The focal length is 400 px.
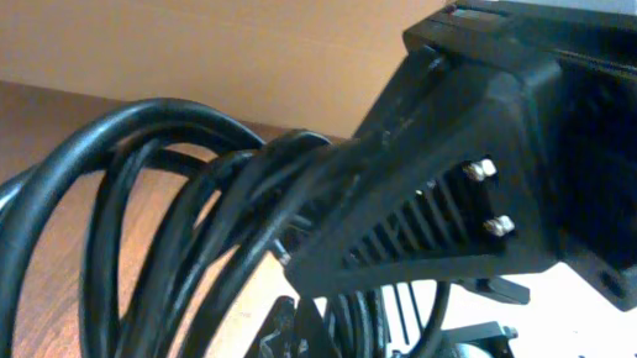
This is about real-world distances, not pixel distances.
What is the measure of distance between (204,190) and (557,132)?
0.279 feet

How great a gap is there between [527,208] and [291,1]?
634 millimetres

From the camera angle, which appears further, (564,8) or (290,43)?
(290,43)

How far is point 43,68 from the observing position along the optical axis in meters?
0.719

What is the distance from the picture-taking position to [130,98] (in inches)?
29.73

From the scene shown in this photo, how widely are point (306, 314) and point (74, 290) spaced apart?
436 mm

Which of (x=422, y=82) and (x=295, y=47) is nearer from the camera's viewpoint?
(x=422, y=82)

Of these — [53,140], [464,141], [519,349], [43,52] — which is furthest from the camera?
[43,52]

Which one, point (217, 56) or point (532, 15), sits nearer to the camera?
point (532, 15)

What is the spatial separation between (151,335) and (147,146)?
4.0cm

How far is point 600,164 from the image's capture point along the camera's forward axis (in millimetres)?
95

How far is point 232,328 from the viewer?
0.425 metres

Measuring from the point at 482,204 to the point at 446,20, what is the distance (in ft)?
0.210

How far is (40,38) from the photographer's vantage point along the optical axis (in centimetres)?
68.8

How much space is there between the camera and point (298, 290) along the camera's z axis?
123 millimetres

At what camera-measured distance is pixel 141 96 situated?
0.754 meters

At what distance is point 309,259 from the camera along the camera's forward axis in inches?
4.67

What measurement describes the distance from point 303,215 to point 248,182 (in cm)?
2.6

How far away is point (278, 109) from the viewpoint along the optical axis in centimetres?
77.4

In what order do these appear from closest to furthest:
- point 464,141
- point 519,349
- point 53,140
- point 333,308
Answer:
1. point 464,141
2. point 333,308
3. point 519,349
4. point 53,140

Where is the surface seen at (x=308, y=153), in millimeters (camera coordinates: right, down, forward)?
(-3, -7, 106)

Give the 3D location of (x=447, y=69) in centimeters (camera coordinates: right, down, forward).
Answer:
(3.6, -3.0, 11.2)

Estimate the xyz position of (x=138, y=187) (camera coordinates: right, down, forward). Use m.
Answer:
(-0.260, 0.012, 0.568)
